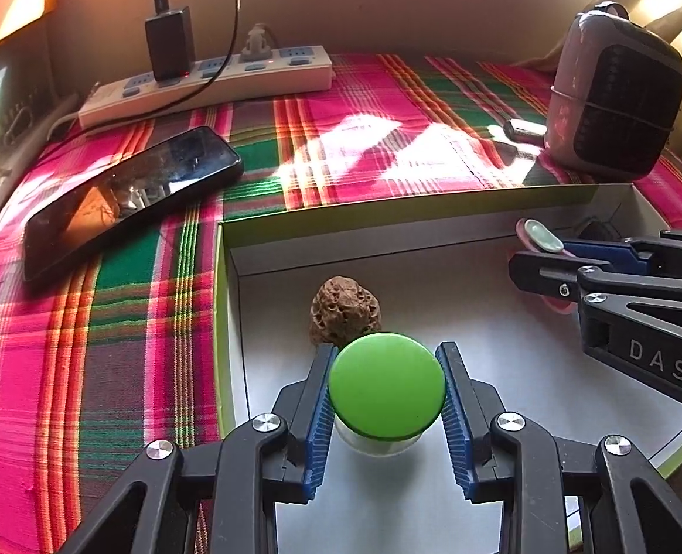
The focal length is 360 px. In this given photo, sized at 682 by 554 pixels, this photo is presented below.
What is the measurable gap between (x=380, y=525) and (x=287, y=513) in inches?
1.25

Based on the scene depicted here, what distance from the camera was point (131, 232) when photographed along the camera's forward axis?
185 millimetres

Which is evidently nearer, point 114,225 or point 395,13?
point 114,225

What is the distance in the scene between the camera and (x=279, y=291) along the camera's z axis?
6.37 inches

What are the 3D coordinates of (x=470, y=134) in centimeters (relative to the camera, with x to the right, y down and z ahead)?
(10.2, -11.4, 26.0)

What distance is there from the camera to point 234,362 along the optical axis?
0.12 meters

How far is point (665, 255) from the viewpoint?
11.2 cm

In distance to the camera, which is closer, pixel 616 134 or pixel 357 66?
pixel 616 134

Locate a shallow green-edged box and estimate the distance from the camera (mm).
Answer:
(222, 308), 123 mm

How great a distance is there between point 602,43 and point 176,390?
31.3 centimetres

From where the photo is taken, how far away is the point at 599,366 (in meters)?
0.14

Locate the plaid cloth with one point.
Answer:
[64,332]

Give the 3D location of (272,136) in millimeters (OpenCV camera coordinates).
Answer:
(-52, -102, 247)

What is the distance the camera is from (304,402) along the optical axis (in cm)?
9.0

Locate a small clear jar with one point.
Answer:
(386,382)

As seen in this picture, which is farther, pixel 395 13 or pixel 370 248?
pixel 395 13

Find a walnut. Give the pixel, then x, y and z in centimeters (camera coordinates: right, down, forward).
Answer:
[345, 311], at (0.1, 1.2, 12.5)

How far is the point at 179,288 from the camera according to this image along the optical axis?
0.17 metres

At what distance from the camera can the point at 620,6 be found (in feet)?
0.54

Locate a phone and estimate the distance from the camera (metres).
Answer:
[134,191], 0.195 metres

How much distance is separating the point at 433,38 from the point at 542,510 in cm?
51.9

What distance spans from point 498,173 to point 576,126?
0.240 ft
